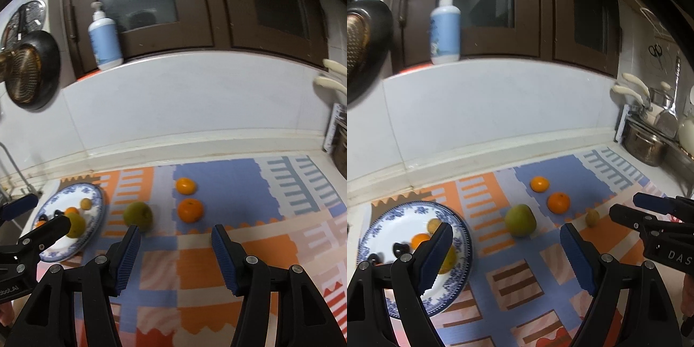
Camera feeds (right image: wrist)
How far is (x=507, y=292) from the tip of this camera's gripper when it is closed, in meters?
0.121

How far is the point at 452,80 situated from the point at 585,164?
1.257 ft

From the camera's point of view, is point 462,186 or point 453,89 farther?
point 462,186

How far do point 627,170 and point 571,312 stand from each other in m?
0.421

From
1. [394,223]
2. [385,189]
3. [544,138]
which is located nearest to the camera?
[394,223]

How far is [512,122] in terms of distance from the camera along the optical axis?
0.368 m

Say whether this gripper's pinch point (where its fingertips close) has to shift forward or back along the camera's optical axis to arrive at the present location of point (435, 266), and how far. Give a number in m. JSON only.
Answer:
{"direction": "back", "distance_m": 0.056}

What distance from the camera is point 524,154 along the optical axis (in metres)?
0.419

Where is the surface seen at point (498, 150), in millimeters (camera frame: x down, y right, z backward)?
(-54, -51, -377)

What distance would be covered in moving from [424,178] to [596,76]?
1.788ft

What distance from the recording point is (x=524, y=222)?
22.4 centimetres

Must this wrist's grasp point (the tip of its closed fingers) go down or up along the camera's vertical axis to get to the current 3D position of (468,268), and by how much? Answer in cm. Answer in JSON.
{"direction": "down", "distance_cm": 8.4}

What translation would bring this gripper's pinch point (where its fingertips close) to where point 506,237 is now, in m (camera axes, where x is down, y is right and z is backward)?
(0.059, -0.010, -0.115)

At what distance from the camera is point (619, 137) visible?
0.561m

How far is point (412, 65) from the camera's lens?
0.237 metres

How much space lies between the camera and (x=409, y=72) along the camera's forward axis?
0.201 meters

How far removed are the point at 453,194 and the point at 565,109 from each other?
0.359 m

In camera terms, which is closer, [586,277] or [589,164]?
[586,277]

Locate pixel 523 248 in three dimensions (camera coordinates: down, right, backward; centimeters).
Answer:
(11.3, 0.7, -22.8)

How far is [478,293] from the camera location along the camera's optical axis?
0.166m

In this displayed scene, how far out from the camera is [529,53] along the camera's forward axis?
34.3 cm

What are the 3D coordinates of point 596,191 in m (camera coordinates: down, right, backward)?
(0.038, 0.174, -0.345)

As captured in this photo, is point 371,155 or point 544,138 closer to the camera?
point 371,155

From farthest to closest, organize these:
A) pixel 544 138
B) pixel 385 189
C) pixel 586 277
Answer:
1. pixel 544 138
2. pixel 385 189
3. pixel 586 277

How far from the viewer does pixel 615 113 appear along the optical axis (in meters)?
0.534

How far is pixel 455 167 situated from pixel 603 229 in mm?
332

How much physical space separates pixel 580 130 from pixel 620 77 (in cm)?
35.2
